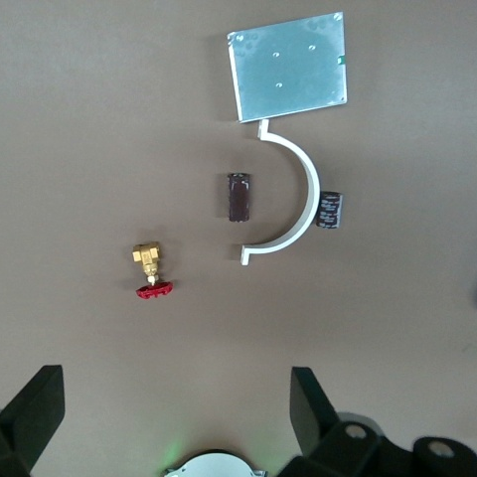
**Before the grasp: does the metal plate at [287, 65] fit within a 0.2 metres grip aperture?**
Yes.

